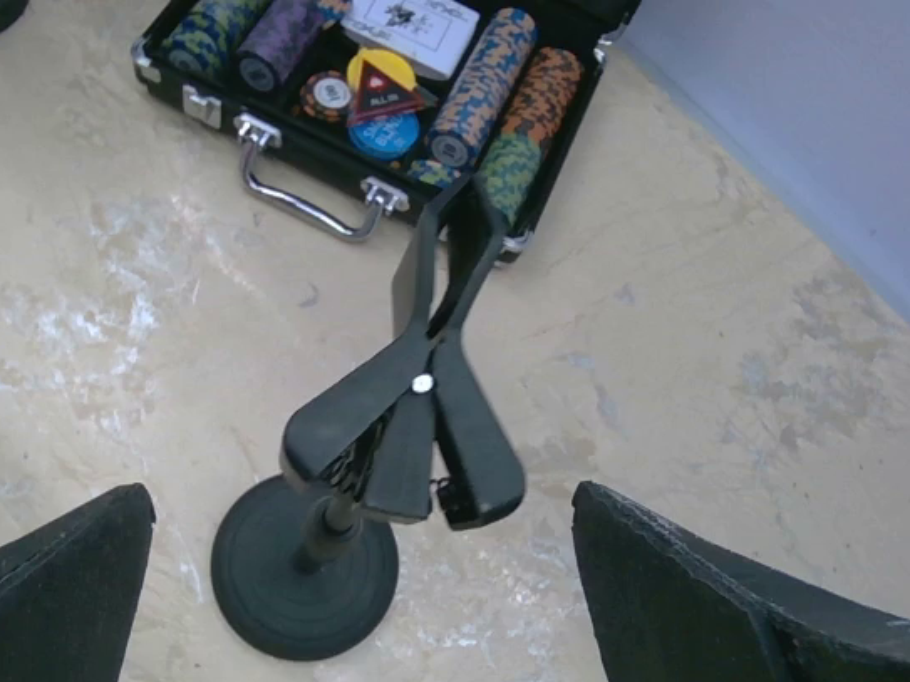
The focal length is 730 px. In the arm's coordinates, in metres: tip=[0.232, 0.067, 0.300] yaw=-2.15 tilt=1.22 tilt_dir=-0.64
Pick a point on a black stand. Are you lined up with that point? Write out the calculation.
Black stand: pixel (307, 612)
Spot straight below the gripper: (279, 657)
Error right in the image ≈ 0.014 m
Error up in the image ≈ 0.025 m
Image right, in the arm's axes = (cos(yaw), sin(yaw)) = (cos(-2.15), sin(-2.15)) = (-0.547, -0.837)
Image up, in the arm's axes = (-sin(yaw), cos(yaw)) = (0.837, -0.547)
Move = error right × image right + error up × image up = 0.014 × (-0.547, -0.837) + 0.025 × (0.837, -0.547) = (0.013, -0.025) m
Goal = tip + move = (0.232, 0.067) + (0.013, -0.025) = (0.245, 0.042) m
Distance to move = √(0.013² + (-0.025)²) = 0.028 m
Lined up (within 0.02 m)? 0.028 ≥ 0.02, so no
